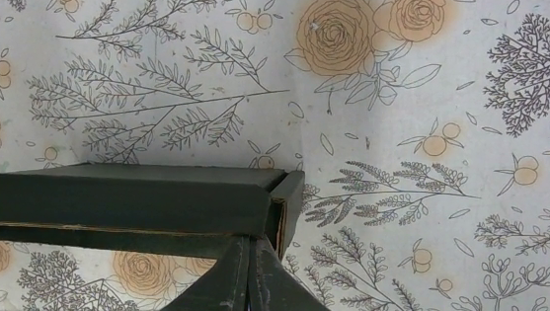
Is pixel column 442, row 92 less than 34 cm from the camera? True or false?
True
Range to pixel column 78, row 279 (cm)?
25.7 cm
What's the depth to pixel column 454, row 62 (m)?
0.223 m
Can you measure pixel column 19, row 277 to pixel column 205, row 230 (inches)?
7.6 in
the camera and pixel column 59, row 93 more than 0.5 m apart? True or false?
False
